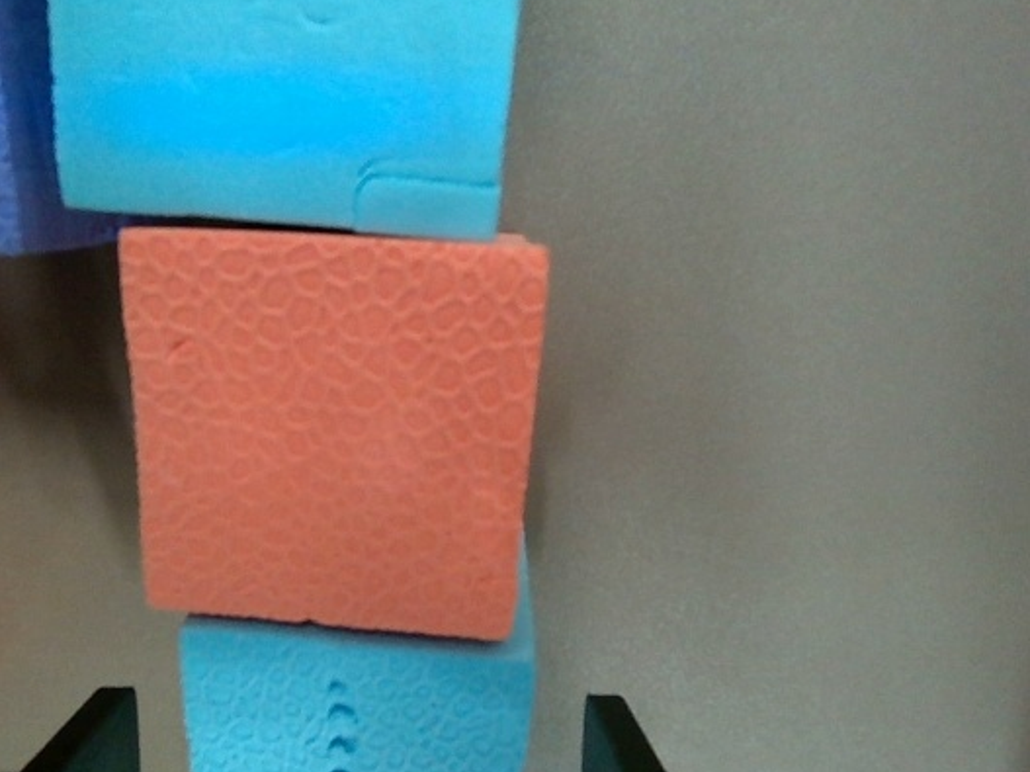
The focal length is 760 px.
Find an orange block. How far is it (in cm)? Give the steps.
Pixel: (337, 384)
Endpoints: (137, 429), (529, 438)
Size in pixels = sqrt((529 - 137)^2 + (438 - 429)^2) = 392 px
Actual size: about 5.7 cm
Distance from the camera = focal length * actual size / size in pixels = 760 * 5.7 / 392 = 11.1 cm
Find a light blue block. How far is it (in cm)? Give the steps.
Pixel: (307, 96)
Endpoints: (55, 103), (507, 103)
Size in pixels = 507 - 55 = 452 px
Actual size: about 5.9 cm
Distance from the camera = focal length * actual size / size in pixels = 760 * 5.9 / 452 = 9.9 cm
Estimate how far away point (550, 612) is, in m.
0.182
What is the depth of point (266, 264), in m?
0.101
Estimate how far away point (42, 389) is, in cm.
17.6
